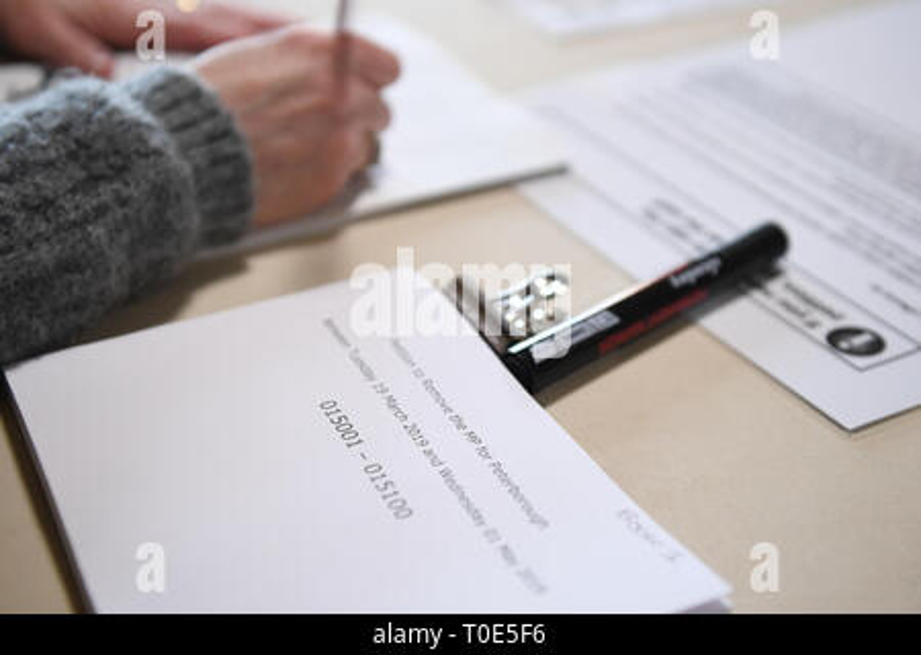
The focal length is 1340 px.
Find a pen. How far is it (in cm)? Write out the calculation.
Pixel: (639, 310)
Edges: (512, 373), (784, 234)
Size in the image = sqrt((784 - 512)**2 + (373 - 234)**2) = 305 px
Real size ~ 11.0 cm
Distance = focal length * real size / size in the image = 1340 * 11.0 / 305 = 48.3 cm
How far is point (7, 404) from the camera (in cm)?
45.2
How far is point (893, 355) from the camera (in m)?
0.49
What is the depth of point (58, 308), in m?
0.46
